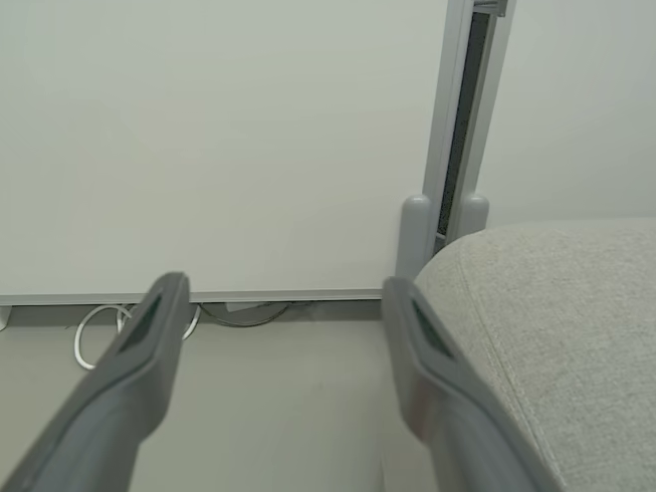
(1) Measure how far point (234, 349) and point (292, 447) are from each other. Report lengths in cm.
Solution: It's about 20.7 cm.
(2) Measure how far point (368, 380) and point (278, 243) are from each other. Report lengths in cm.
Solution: It's about 24.3 cm.
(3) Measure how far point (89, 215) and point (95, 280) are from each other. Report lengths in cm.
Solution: It's about 11.7 cm.
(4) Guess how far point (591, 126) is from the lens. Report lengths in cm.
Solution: Maybe 67.5 cm.
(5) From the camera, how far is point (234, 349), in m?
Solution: About 0.781 m from the camera.
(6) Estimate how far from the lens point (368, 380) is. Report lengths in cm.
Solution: Somewhere near 73.5 cm.
